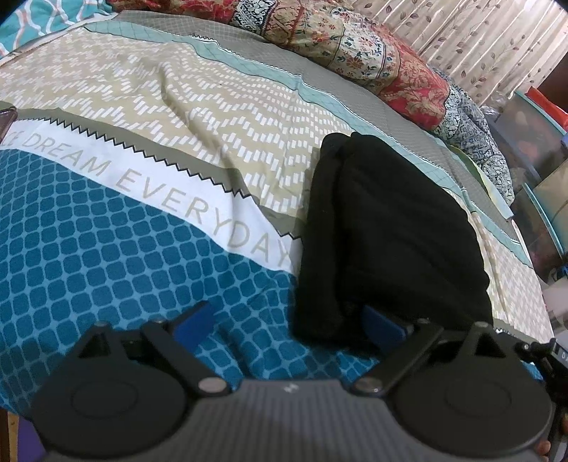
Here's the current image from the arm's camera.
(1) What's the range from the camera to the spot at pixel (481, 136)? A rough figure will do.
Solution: Roughly 72 cm from the viewpoint.
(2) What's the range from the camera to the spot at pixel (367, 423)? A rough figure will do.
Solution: Roughly 5 cm from the viewpoint.
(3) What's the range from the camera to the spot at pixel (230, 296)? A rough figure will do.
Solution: Roughly 15 cm from the viewpoint.
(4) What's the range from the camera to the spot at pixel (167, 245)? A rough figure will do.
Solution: Roughly 14 cm from the viewpoint.
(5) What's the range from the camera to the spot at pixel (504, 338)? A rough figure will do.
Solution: Roughly 7 cm from the viewpoint.
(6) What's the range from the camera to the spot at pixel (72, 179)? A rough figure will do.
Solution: Roughly 13 cm from the viewpoint.
